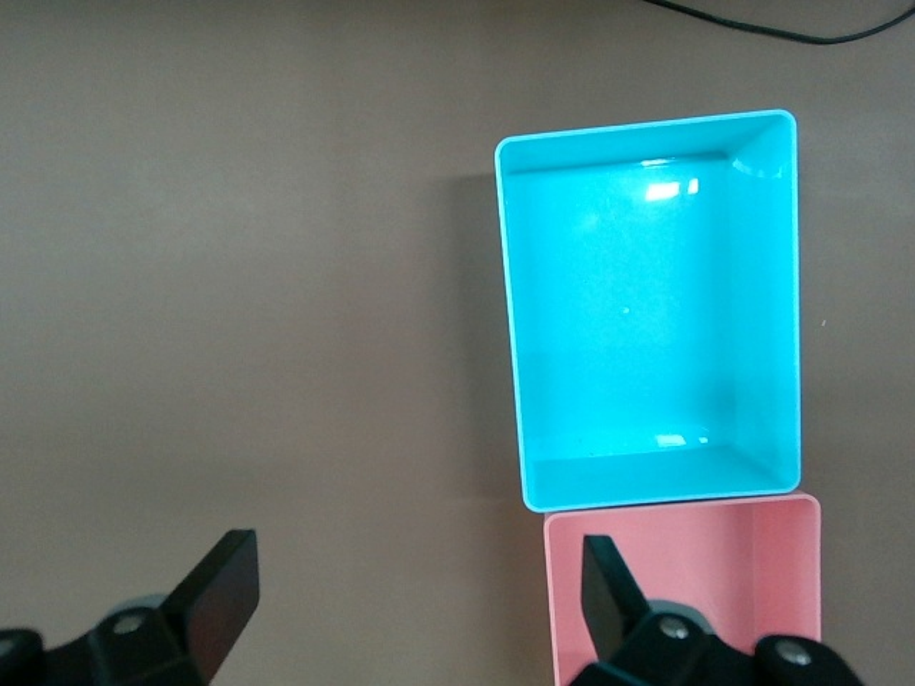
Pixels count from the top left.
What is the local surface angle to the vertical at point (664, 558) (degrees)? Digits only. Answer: 90
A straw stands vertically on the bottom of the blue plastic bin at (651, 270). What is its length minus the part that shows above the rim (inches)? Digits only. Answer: 3.9
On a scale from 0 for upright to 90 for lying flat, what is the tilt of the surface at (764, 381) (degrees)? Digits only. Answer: 3
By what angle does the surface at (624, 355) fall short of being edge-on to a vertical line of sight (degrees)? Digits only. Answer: 90
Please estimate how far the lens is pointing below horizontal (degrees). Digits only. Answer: 82
